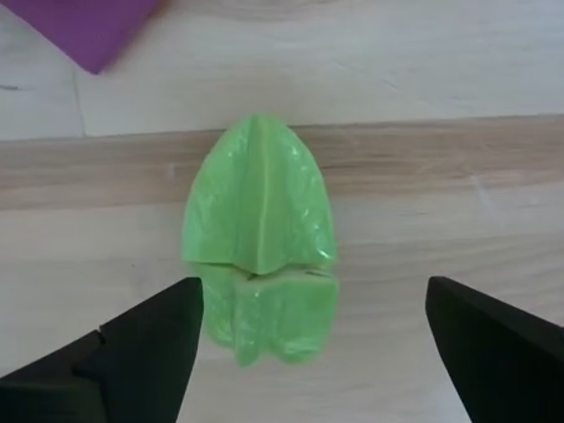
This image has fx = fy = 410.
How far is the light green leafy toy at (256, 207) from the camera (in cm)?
11.8
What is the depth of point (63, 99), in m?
0.134
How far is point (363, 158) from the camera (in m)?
0.146
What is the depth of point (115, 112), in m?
0.136
